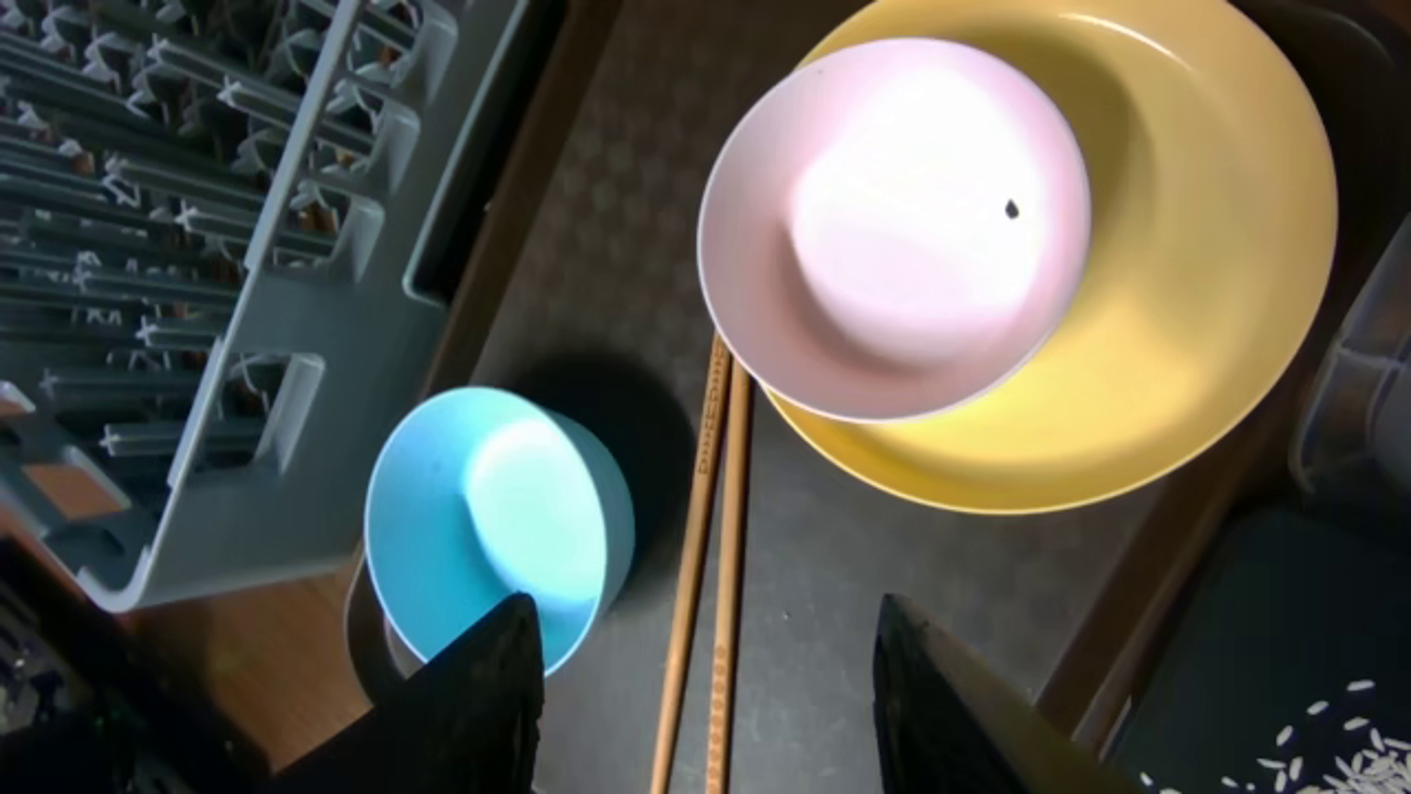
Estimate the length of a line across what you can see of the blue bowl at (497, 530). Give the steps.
True size: about 11.7 cm
Edge pixels: (365, 518), (635, 541)
Size in the image = sqrt((635 - 365)^2 + (541 - 518)^2) = 271 px
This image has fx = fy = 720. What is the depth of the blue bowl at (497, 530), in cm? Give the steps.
Distance = focal length * true size / size in the image = 720 * 11.7 / 271 = 31.1 cm
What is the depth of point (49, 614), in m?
0.463
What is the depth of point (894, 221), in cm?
26.5
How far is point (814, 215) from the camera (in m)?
0.274
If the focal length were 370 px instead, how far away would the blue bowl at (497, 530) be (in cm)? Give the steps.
Distance = focal length * true size / size in the image = 370 * 11.7 / 271 = 16.0 cm
